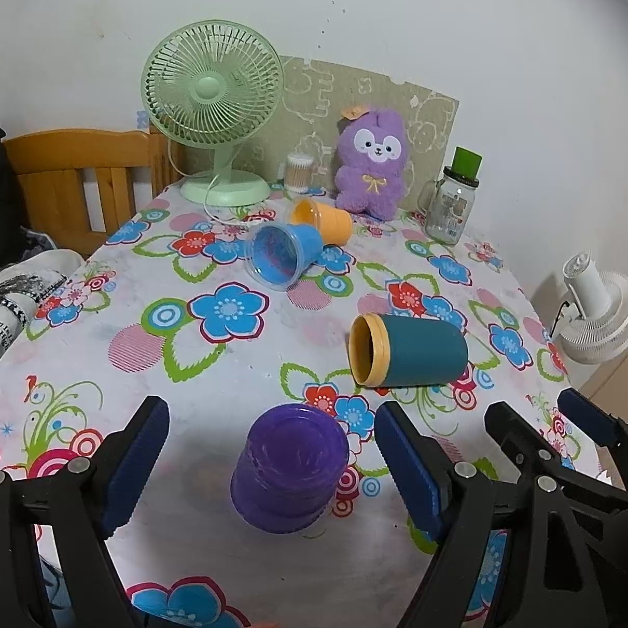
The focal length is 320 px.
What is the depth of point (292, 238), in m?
0.332
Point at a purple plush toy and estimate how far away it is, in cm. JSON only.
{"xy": [374, 142], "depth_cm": 50.7}
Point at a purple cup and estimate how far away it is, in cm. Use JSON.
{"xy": [293, 460], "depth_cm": 14.7}
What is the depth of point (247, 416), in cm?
24.8
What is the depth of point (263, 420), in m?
0.161
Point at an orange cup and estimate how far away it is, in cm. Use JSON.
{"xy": [333, 224], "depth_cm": 42.0}
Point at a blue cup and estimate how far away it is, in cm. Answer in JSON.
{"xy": [279, 250], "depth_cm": 39.7}
